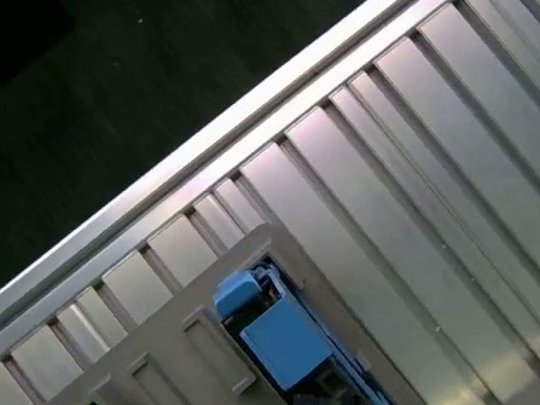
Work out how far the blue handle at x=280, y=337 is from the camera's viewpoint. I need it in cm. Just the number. 16
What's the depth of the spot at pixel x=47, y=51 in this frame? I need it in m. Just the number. 1.20
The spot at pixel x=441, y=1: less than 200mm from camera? no
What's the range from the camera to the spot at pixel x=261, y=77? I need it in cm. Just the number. 117
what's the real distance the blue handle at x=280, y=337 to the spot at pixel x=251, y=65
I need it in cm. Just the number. 108
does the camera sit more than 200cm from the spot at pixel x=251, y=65 no
